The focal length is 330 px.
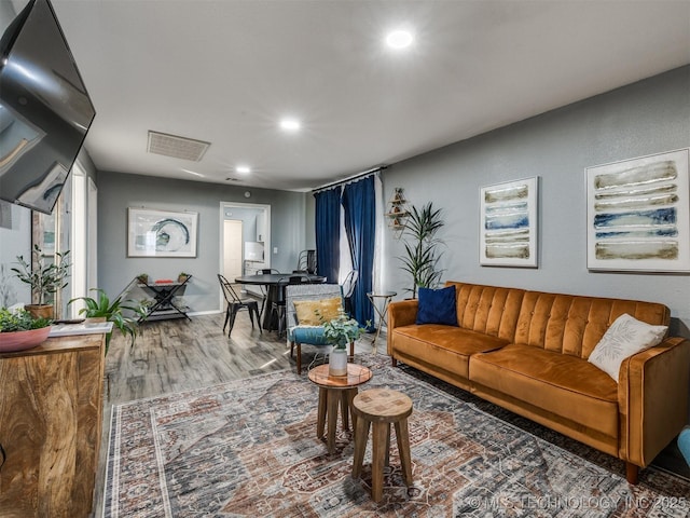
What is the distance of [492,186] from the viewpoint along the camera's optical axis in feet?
11.4

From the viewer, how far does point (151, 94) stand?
2682mm

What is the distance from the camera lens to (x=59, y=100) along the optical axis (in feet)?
5.22

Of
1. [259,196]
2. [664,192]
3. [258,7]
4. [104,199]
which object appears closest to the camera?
[258,7]

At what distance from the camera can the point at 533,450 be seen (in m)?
2.05

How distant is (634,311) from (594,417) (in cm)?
94

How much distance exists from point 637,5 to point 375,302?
395 centimetres

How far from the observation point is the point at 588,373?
2.11m

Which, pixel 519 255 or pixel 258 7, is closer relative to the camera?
pixel 258 7

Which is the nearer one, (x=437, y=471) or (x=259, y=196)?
(x=437, y=471)

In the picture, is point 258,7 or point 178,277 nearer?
point 258,7

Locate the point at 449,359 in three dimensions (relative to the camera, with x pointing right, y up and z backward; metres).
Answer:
(0.85, -0.82, -2.72)

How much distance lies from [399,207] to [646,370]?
3.30 m

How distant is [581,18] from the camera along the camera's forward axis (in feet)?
5.90

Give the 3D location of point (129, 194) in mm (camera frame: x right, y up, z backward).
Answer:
(-3583, 1069, -5578)

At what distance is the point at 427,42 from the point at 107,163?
4927 mm

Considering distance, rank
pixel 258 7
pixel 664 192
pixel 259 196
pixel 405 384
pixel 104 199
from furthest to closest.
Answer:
pixel 259 196 > pixel 104 199 > pixel 405 384 > pixel 664 192 > pixel 258 7

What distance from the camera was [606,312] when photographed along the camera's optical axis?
2443 mm

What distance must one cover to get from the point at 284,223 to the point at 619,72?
5.81 metres

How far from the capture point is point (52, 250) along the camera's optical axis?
2.86 metres

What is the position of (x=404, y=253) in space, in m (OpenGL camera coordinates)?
(0.82, 0.08, -4.59)

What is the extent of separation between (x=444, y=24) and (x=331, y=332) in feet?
6.15

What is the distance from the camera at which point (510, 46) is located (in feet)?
6.70
